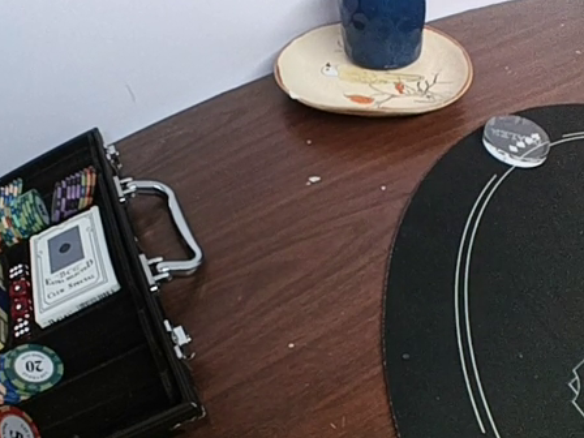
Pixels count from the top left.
<question>How much distance lies between the point at column 4, row 413 and the point at column 340, row 357, point to point?
A. 0.206 m
B. 0.421 m
C. 0.100 m
D. 0.863 m</question>
<answer>A</answer>
<question>The point at column 153, row 170 is how far from the camera?
A. 0.702 m
B. 2.346 m
C. 1.283 m
D. 0.384 m</question>
<answer>D</answer>
<question>Camera-to-point at column 455, row 369 range?
A. 0.230 m
B. 0.048 m
C. 0.105 m
D. 0.022 m</question>
<answer>A</answer>
<question>So how far away from us is the point at column 286, row 120 in this picture?
A. 0.408 m
B. 0.197 m
C. 0.095 m</question>
<answer>A</answer>
<question>Depth estimate for the point at column 218, row 138, please.
A. 0.252 m
B. 0.401 m
C. 0.638 m</question>
<answer>B</answer>
<question>Estimate the distance between the camera and the point at column 4, row 413.
A. 0.202 m
B. 0.400 m
C. 0.794 m
D. 1.576 m</question>
<answer>A</answer>
<question>If you measured straight from the point at column 339, row 433 to the point at column 455, row 369 with a ruler, what would you get?
A. 0.076 m
B. 0.128 m</question>
<answer>A</answer>
